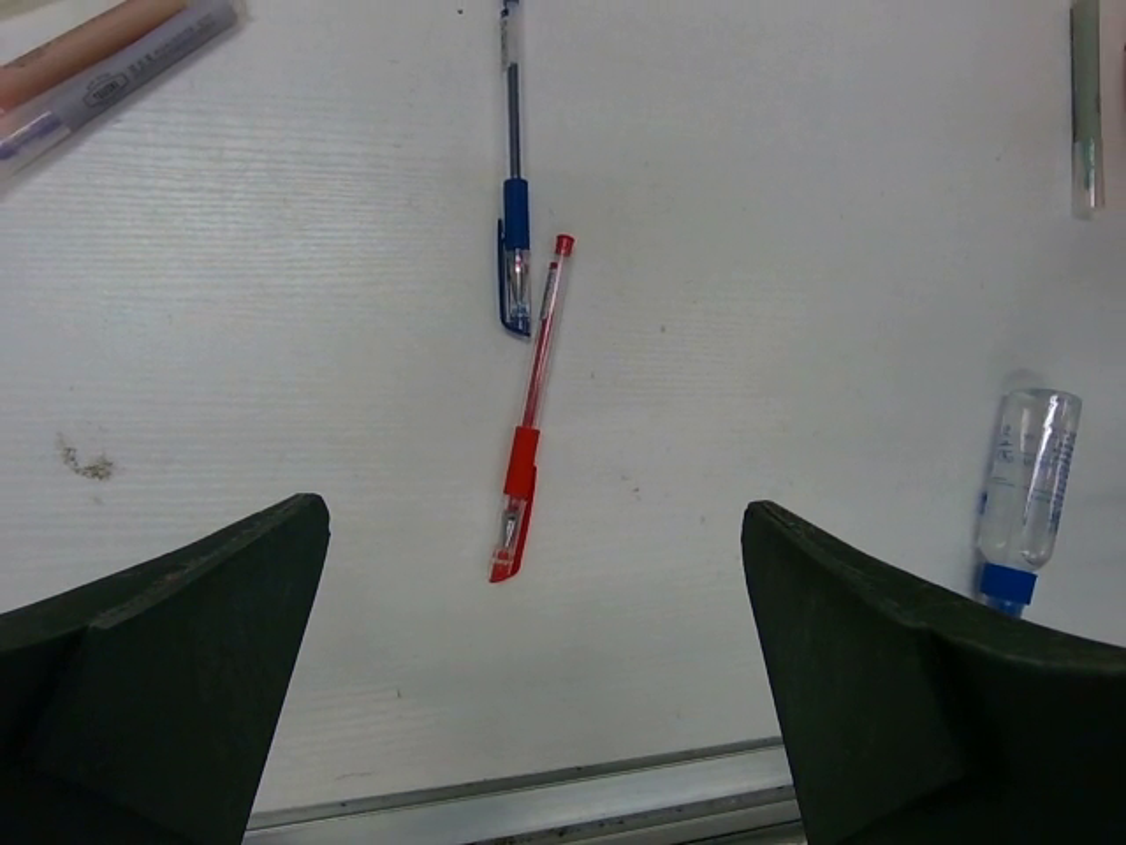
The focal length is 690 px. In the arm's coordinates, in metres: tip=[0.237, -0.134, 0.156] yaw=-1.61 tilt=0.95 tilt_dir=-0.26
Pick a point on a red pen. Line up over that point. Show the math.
Red pen: pixel (521, 462)
Spot straight below the gripper: (445, 485)
Gap right in the picture ~ 0.031 m
Gap up in the picture ~ 0.009 m
Picture right, in the arm's axes = (cos(yaw), sin(yaw)) = (cos(-1.61), sin(-1.61)) = (-0.039, -0.999)
Picture up, in the arm's axes = (-sin(yaw), cos(yaw)) = (0.999, -0.039)
Move = gap right * picture right + gap up * picture up = 0.031 * (-0.039, -0.999) + 0.009 * (0.999, -0.039) = (0.008, -0.031) m
New position = tip + move = (0.237, -0.134) + (0.008, -0.031) = (0.245, -0.165) m
Distance to move = sqrt(0.008**2 + (-0.031)**2) = 0.032 m
Lined up before the move (within 0.02 m)? 0.032 >= 0.02, so no
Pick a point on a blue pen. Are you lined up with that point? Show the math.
Blue pen: pixel (514, 229)
Spot straight below the gripper: (445, 485)
Gap right in the picture ~ 0.026 m
Gap up in the picture ~ 0.105 m
Picture right, in the arm's axes = (cos(yaw), sin(yaw)) = (cos(-1.61), sin(-1.61)) = (-0.039, -0.999)
Picture up, in the arm's axes = (-sin(yaw), cos(yaw)) = (0.999, -0.039)
Move = gap right * picture right + gap up * picture up = 0.026 * (-0.039, -0.999) + 0.105 * (0.999, -0.039) = (0.104, -0.030) m
New position = tip + move = (0.237, -0.134) + (0.104, -0.030) = (0.341, -0.164) m
Distance to move = sqrt(0.104**2 + (-0.030)**2) = 0.108 m
Lined up (within 0.02 m)? 0.108 >= 0.02, so no
